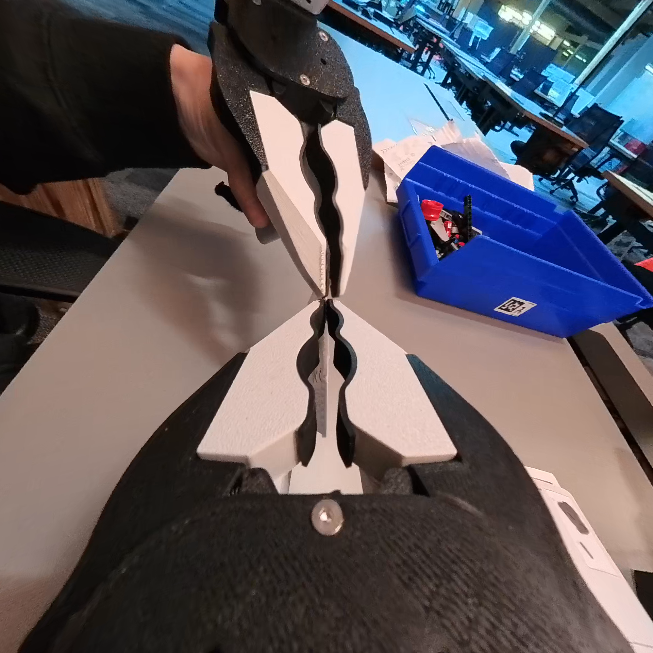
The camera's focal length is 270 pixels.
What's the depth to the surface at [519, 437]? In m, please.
approximately 0.274 m
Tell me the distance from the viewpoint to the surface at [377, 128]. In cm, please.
approximately 60.7 cm
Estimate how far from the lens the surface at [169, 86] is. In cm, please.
approximately 17.2 cm
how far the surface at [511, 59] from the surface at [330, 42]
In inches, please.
approximately 249.7 in
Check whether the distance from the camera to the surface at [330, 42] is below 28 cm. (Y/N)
Y
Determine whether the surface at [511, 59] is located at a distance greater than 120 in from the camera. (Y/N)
Y
